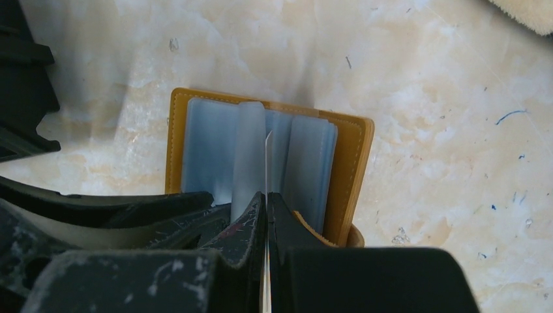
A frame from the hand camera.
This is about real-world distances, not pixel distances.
[INFO] direct distance the point at (465,124)–the point at (255,105): 12.9cm
[INFO] the point at (165,53) camera range: 17.0cm
[INFO] the point at (465,124) depth: 17.2cm
[INFO] the point at (346,55) camera depth: 16.7cm
[INFO] the point at (383,171) z distance from camera: 17.9cm
[INFO] more distant of the point at (308,144) / the point at (255,105): the point at (255,105)
[INFO] the point at (304,20) distance from lens: 16.4cm
